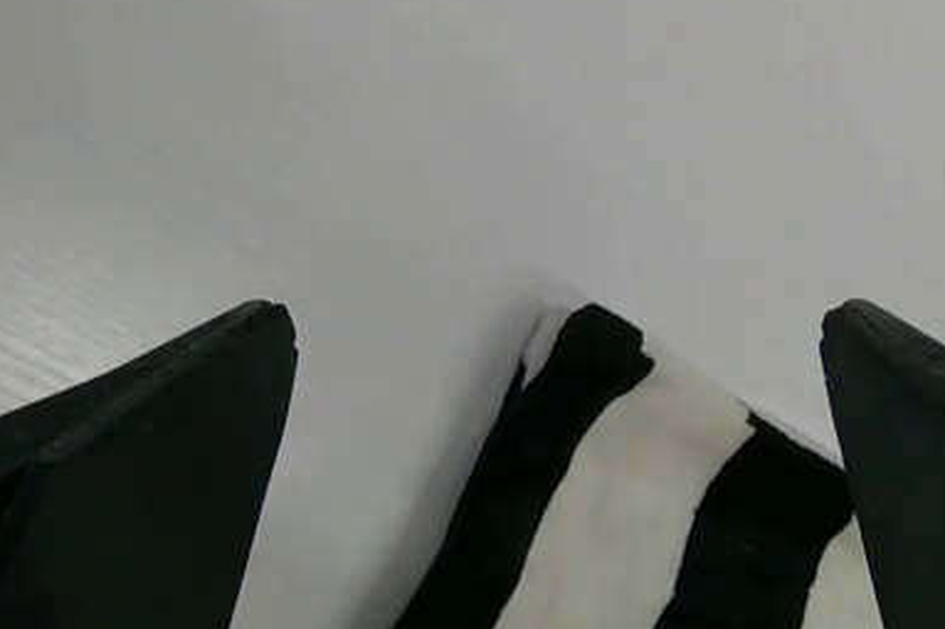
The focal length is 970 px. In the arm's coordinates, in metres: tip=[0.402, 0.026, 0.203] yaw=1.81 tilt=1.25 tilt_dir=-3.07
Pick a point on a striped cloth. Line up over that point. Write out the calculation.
Striped cloth: at (645, 593)
Spot straight below the gripper: (313, 428)
Offset right in the image ~ 0.121 m
Offset up in the image ~ -0.052 m
Image right, in the arm's axes = (cos(yaw), sin(yaw)) = (cos(1.81), sin(1.81)) = (-0.237, 0.972)
Image up, in the arm's axes = (-sin(yaw), cos(yaw)) = (-0.972, -0.237)
Move = offset right * image right + offset up * image up = 0.121 * (-0.237, 0.972) + (-0.052) * (-0.972, -0.237) = (0.022, 0.130) m
Target = tip + move = (0.402, 0.026) + (0.022, 0.130) = (0.424, 0.156) m
Length of the move = sqrt(0.022**2 + 0.130**2) = 0.132 m
Lined up to begin with (within 0.02 m)? 0.132 >= 0.02, so no
